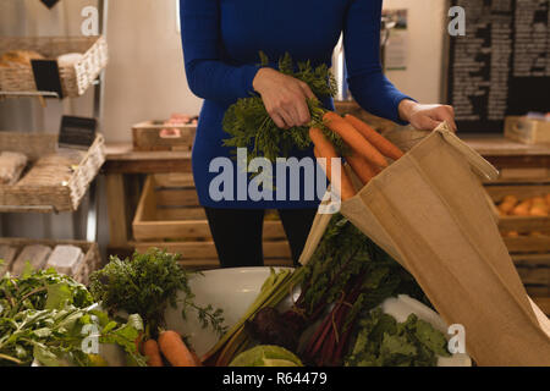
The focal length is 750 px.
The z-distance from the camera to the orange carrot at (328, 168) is one hundred forty-seven centimetres.
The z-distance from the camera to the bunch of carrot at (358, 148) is one hundred forty-nine centimetres.
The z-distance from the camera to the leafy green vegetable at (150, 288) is one hundred fifty-seven centimetres.
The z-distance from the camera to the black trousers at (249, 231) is one hundred ninety-seven centimetres.
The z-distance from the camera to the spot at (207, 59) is one hundred eighty-two centimetres.
